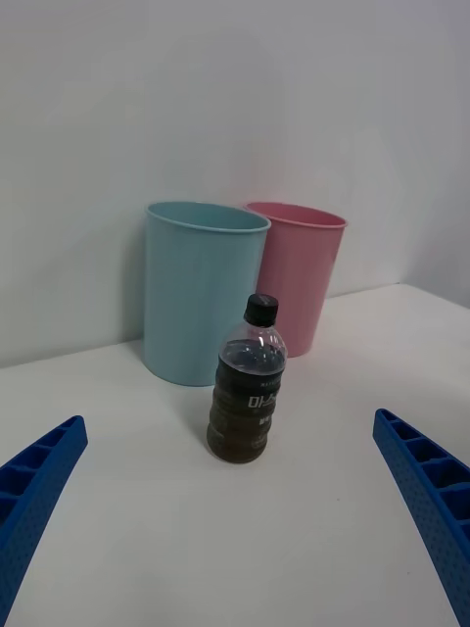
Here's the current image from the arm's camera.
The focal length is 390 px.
Question: Check whether the spot at pixel (429, 517) lies at a greater depth than the spot at pixel (317, 494). (yes/no)
Answer: No

Question: Check whether the spot at pixel (21, 601) lies at a greater depth than the spot at pixel (326, 109). (yes/no)
Answer: No

Question: In this picture, how far from the camera is the spot at pixel (58, 168) (m)?
Answer: About 0.46 meters from the camera.

Question: Need depth of the spot at pixel (173, 443) from the camera. (Unit: m)
Answer: Looks like 0.43 meters.

Question: How far back from the lens is the spot at pixel (255, 463) (m)?
Answer: 0.42 meters from the camera.

Question: Please give distance of the spot at pixel (326, 109) from the spot at pixel (255, 463). (Unit: m)
Answer: I get 0.59 meters.

Question: Say how far the spot at pixel (429, 517) is from the spot at pixel (21, 601). (Unit: m)
Answer: The distance is about 0.30 meters.

